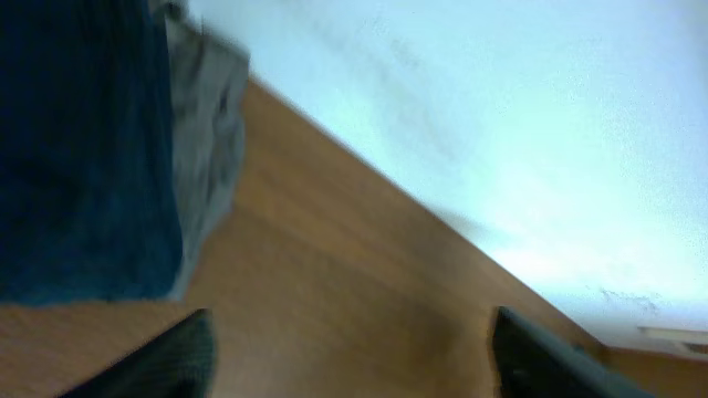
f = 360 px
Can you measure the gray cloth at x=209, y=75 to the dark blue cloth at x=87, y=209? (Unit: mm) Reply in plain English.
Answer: Around 168 mm.
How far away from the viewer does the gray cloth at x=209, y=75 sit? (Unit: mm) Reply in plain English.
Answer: Close to 351 mm.
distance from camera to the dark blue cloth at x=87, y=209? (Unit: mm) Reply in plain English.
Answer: Its depth is about 254 mm.
